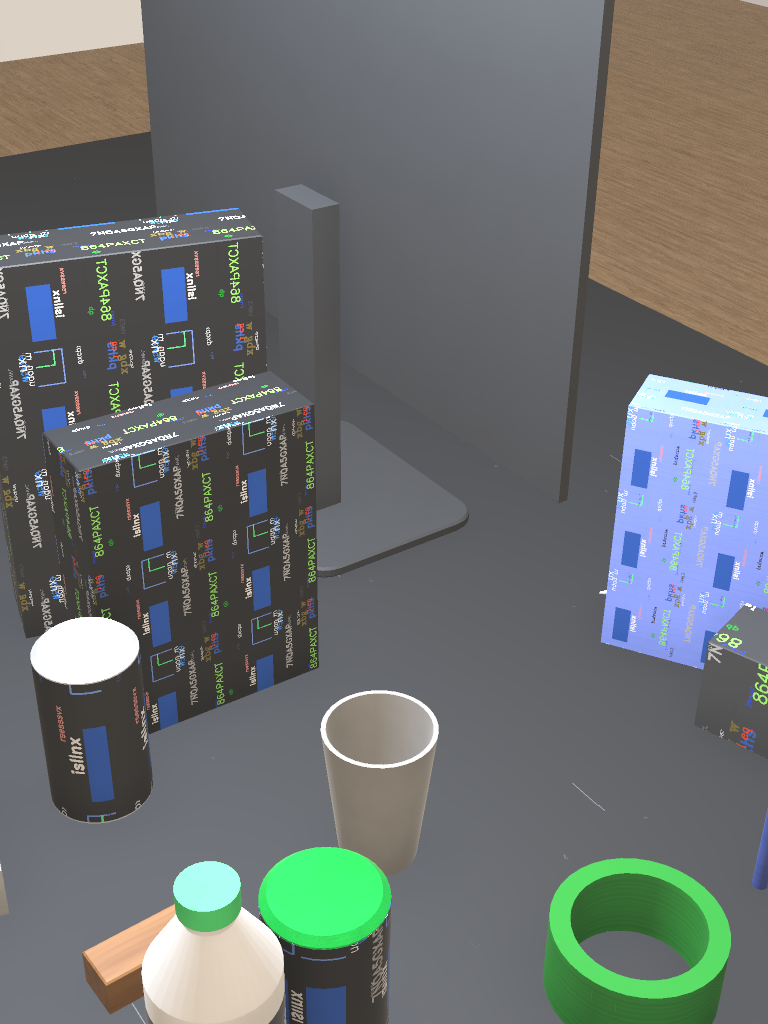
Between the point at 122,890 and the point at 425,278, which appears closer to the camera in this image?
the point at 122,890

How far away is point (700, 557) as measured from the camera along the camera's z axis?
3.255 feet

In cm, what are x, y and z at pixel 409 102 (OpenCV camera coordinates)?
(1.8, -28.3, 96.3)

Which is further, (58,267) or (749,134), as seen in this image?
(749,134)

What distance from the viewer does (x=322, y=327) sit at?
3.669 ft

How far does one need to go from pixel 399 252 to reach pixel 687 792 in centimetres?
43.5

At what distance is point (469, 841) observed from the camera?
88.7 cm

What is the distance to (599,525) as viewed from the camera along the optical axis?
120.8 cm

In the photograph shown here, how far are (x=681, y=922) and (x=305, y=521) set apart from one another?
0.36 m

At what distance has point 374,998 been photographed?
701 mm

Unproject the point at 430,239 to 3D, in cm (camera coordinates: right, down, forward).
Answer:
(3.3, -19.4, 99.1)

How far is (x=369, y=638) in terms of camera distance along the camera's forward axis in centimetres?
106.7

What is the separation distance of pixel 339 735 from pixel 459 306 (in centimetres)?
32.2

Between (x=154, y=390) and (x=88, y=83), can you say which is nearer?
(x=154, y=390)

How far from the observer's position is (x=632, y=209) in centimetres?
379.1

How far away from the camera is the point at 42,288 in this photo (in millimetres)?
927

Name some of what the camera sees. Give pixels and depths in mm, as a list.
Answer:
- box (195, 538): 913 mm

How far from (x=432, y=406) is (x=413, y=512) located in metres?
0.17
